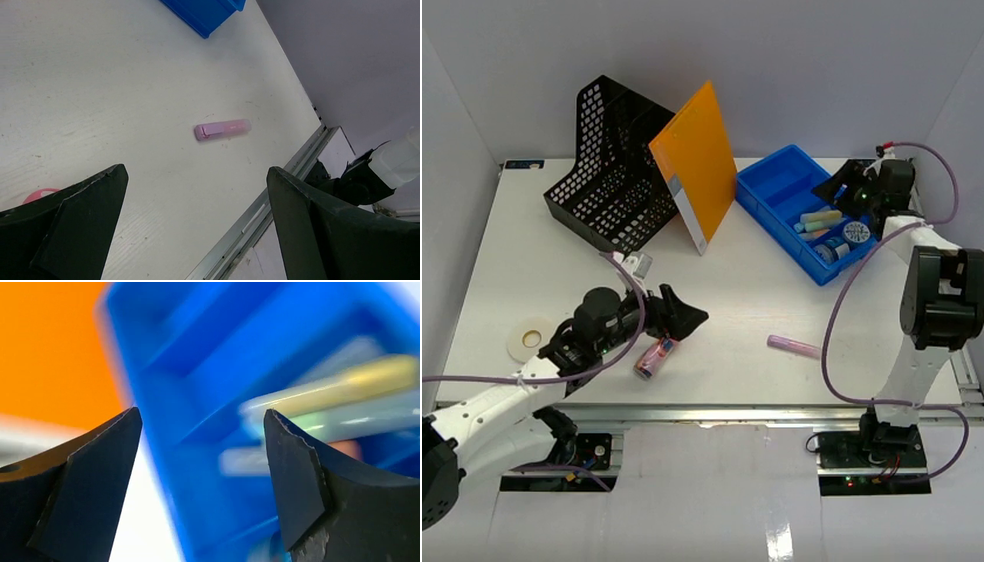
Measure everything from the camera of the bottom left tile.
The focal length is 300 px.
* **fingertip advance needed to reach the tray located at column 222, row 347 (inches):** 5.5
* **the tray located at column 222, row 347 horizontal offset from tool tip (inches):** 0.5 right
